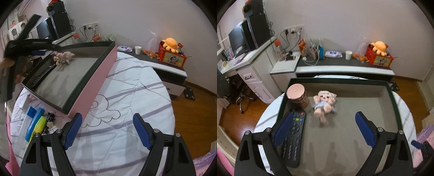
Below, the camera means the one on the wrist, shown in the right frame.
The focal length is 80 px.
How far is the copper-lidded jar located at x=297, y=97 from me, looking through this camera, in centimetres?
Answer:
About 17.5 centimetres
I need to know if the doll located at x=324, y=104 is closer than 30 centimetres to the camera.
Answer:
Yes
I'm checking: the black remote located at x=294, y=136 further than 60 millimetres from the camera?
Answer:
Yes
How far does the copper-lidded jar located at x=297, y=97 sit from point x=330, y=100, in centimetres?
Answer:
About 7.0 centimetres
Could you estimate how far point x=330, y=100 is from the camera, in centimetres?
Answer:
About 17.6 centimetres
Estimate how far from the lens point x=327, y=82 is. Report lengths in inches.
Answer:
About 8.3 inches
